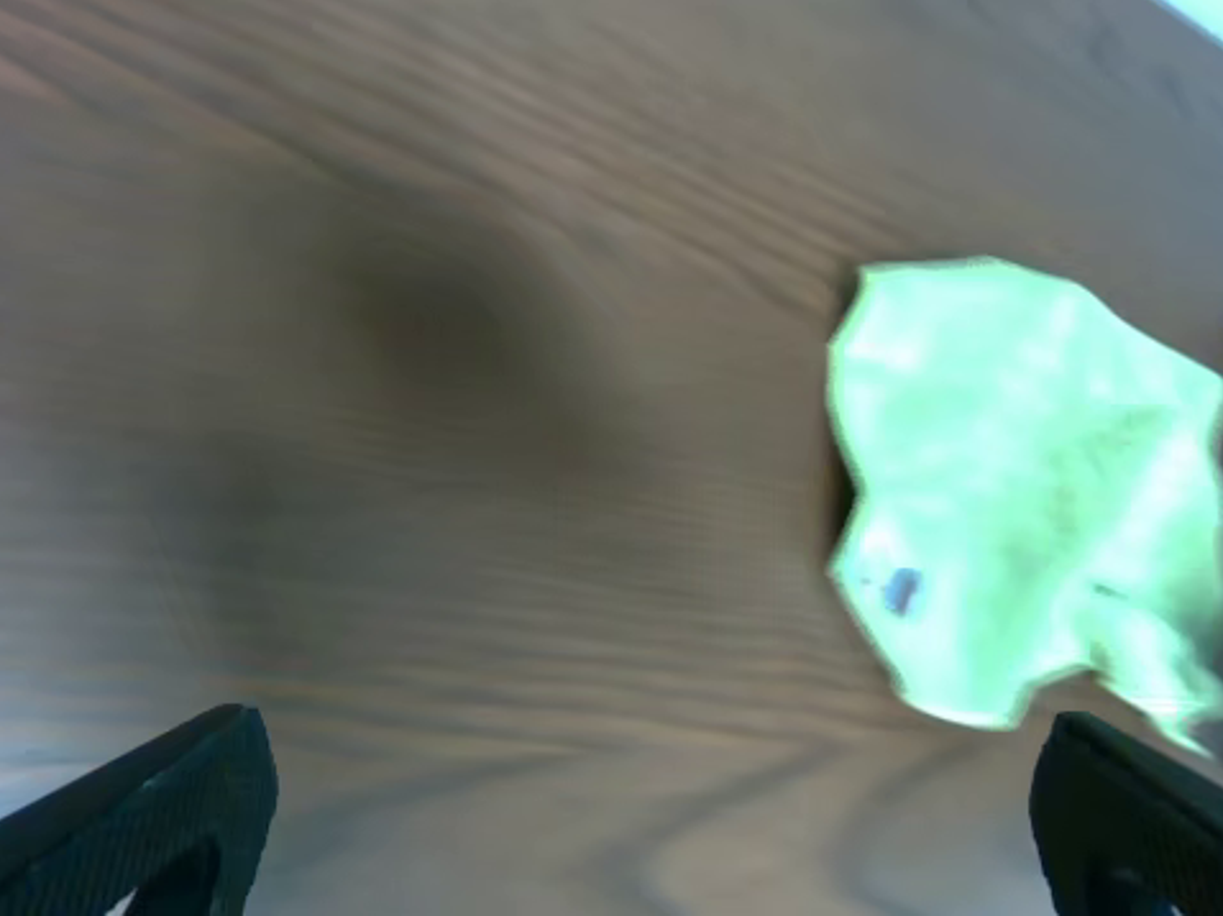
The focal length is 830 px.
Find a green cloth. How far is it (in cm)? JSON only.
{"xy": [1034, 561], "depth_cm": 38.7}
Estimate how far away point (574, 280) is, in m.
0.309
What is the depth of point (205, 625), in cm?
22.6
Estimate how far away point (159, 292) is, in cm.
23.7
